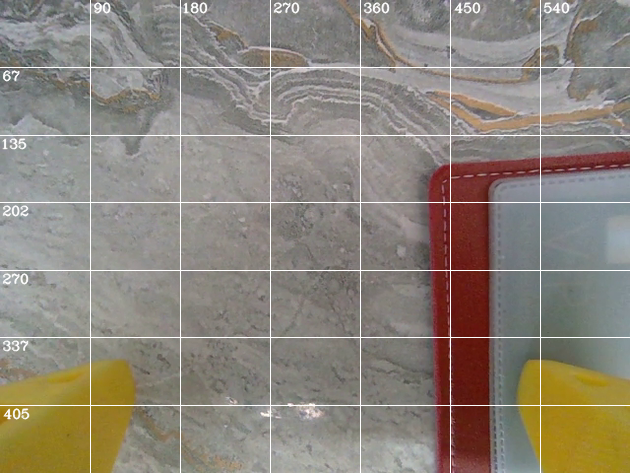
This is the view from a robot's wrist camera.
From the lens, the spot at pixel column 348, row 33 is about 9.4 centimetres away.
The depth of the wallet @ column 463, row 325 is 9.7 centimetres.
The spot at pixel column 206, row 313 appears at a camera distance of 10.1 centimetres.
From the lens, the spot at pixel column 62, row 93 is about 9.7 centimetres away.
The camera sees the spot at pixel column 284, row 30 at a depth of 9.4 centimetres.
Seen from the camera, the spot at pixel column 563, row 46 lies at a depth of 9.2 centimetres.
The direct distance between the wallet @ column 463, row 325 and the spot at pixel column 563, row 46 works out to 7.2 centimetres.
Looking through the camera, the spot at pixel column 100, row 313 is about 10.2 centimetres away.
